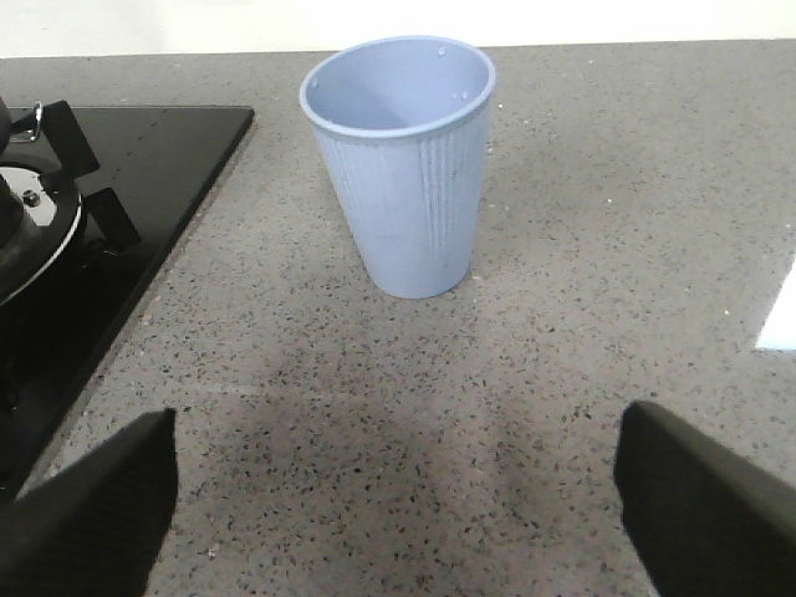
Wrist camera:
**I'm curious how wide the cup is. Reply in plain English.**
Looks like 2.8 inches.

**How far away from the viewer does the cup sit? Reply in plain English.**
The depth is 9.6 inches.

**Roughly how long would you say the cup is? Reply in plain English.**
Maybe 4.6 inches.

